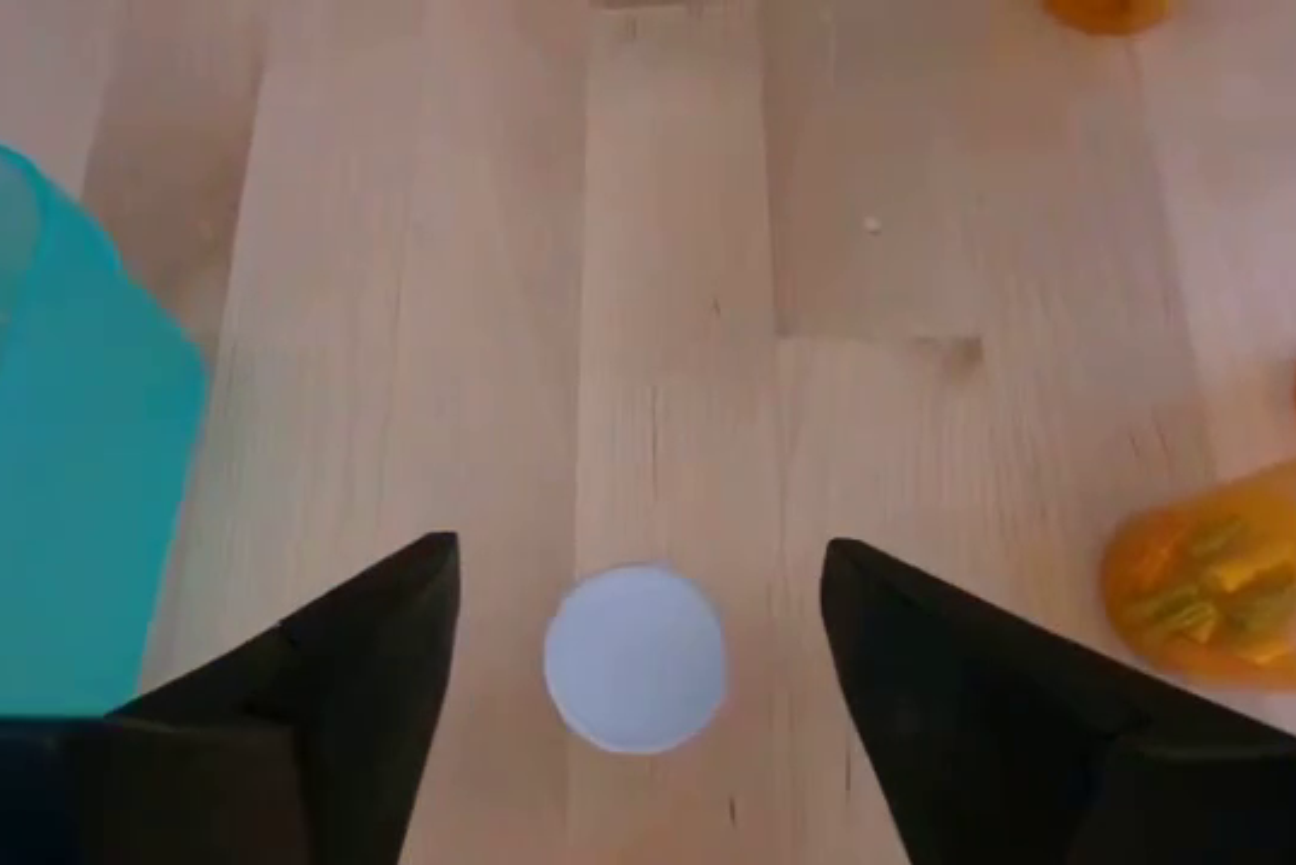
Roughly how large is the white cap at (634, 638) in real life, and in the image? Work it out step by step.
True size ≈ 2.6 cm
Edges: (634, 565), (634, 752)
Apparent size = 752 − 565 = 187 px
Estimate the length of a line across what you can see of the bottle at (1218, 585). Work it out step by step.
True size ≈ 3.7 cm
Edges: (1218, 490), (1218, 680)
Apparent size = 680 − 490 = 190 px
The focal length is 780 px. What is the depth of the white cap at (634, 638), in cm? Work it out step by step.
Distance = focal length × true size ÷ apparent size = 780 × 2.6 ÷ 187 = 10.8 cm
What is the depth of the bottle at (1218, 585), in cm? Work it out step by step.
Distance = focal length × true size ÷ apparent size = 780 × 3.7 ÷ 190 = 15.2 cm
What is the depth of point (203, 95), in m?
0.227
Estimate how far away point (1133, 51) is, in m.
0.204
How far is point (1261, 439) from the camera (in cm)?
17.3
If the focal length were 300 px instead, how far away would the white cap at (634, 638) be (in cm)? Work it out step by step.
Distance = focal length × true size ÷ apparent size = 300 × 2.6 ÷ 187 = 4.2 cm
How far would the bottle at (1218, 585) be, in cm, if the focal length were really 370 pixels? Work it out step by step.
Distance = focal length × true size ÷ apparent size = 370 × 3.7 ÷ 190 = 7.2 cm
